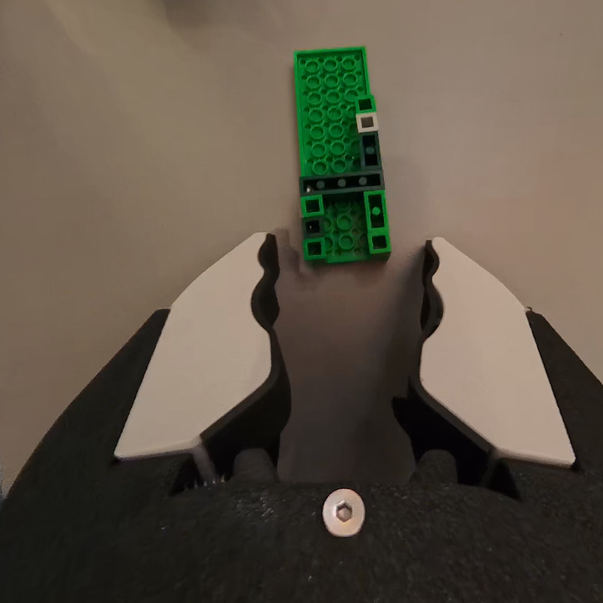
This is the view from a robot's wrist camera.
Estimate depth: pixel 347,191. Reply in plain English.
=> In camera coordinates, pixel 347,191 has a depth of 12.7 centimeters.
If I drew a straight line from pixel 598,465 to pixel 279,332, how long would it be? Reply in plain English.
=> The real-world distance between pixel 598,465 and pixel 279,332 is approximately 10.8 centimeters.
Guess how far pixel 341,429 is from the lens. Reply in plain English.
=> The scene depth at pixel 341,429 is 13.9 centimeters.
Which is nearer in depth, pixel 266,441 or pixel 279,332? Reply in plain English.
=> In the comparison between pixel 266,441 and pixel 279,332, the closer to the camera is pixel 266,441.
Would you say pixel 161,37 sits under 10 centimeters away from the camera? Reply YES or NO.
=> NO
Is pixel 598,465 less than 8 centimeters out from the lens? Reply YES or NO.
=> YES
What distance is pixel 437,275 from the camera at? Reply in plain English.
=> The range from the camera to pixel 437,275 is 9.9 centimeters.
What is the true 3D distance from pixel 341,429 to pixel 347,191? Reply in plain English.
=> Straight-line distance, pixel 341,429 to pixel 347,191: 8.9 centimeters.
